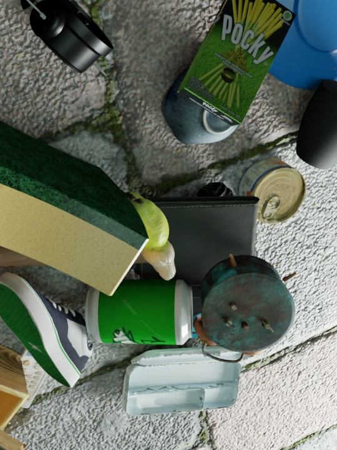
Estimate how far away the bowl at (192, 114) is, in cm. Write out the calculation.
Opposite edges: (174, 80), (226, 137)
Real size ≈ 9.6 cm
Size in the image = √((226 - 174)² + (137 - 80)²) = 77 px
Focal length ≈ 570 px
Distance = focal length × real size / size in the image = 570 × 9.6 / 77 = 71.1 cm
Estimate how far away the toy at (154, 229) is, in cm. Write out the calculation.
Opposite edges: (145, 198), (165, 280)
Real size ≈ 10.4 cm
Size in the image = √((165 - 145)² + (280 - 198)²) = 84 px
Distance = focal length × real size / size in the image = 570 × 10.4 / 84 = 70.6 cm
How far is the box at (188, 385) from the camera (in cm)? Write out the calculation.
Opposite edges: (123, 384), (239, 375)
Real size ≈ 18.6 cm
Size in the image = √((239 - 123)² + (384 - 375)²) = 116 px
Distance = focal length × real size / size in the image = 570 × 18.6 / 116 = 91.4 cm
